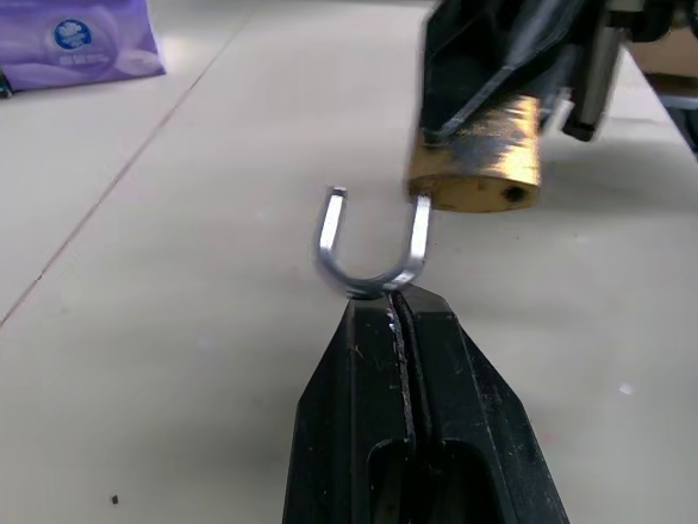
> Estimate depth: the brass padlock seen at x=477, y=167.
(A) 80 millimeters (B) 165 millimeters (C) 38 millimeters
(A)
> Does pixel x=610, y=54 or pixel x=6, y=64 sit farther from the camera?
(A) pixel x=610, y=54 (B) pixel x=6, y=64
(B)
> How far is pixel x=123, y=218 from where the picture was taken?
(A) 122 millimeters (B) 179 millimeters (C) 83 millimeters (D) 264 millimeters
(D)
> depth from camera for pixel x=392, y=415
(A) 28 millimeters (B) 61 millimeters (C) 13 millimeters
(B)
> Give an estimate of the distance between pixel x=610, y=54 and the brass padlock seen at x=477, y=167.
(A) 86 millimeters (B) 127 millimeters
(A)
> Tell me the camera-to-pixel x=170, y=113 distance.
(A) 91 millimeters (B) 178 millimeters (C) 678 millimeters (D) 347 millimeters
(D)
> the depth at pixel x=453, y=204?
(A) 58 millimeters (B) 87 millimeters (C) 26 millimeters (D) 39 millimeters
(B)
